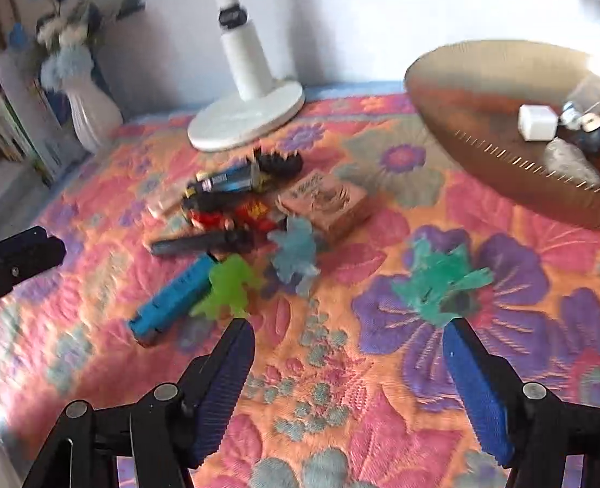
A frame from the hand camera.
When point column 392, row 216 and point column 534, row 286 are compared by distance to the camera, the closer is point column 534, row 286.
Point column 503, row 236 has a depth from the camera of 0.184 m.
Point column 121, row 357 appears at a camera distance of 0.204 m.
